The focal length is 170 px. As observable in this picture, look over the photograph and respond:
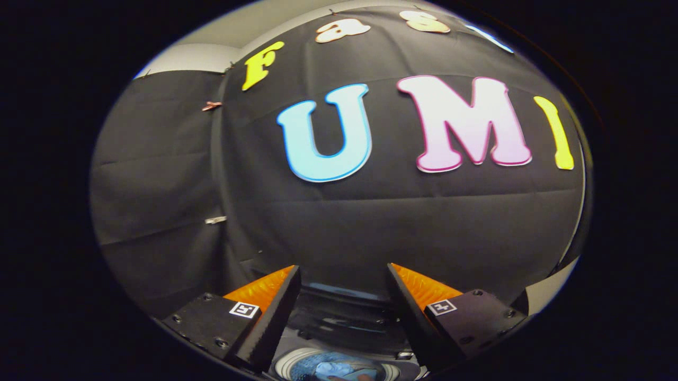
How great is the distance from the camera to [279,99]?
51.8 centimetres

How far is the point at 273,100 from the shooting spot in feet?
1.739

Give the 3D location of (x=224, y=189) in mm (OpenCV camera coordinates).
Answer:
(-600, -50, 733)

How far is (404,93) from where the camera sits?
1.190 ft

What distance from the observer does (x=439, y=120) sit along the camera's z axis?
349 millimetres

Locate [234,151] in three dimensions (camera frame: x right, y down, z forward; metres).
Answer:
(-0.504, -0.250, 0.667)

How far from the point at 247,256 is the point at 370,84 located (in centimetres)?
98.7

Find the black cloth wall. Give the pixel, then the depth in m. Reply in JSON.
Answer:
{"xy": [371, 222], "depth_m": 0.478}

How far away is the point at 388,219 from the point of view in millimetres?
456

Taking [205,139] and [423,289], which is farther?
[205,139]

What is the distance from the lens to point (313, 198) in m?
0.537

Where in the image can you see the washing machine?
[344,323]

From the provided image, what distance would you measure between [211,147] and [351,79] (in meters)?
0.813

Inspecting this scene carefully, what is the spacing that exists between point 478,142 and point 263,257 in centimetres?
96.0

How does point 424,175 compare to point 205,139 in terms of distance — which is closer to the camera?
point 424,175

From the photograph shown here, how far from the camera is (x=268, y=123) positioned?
1.824ft

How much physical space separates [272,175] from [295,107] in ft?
0.948

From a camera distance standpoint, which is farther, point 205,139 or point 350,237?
point 205,139

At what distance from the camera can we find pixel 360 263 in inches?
20.33
